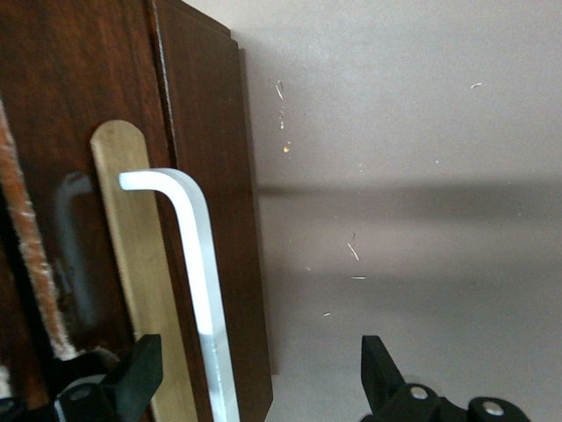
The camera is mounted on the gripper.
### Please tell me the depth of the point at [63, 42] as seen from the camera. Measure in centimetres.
roughly 12.1 centimetres

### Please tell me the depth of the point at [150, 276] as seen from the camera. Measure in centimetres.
roughly 15.9 centimetres

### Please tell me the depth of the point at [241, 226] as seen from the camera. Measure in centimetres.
roughly 26.2 centimetres

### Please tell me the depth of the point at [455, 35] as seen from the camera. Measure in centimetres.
roughly 22.3 centimetres

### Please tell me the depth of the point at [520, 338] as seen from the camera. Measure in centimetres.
roughly 26.4 centimetres

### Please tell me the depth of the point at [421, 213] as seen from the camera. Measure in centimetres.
roughly 26.0 centimetres

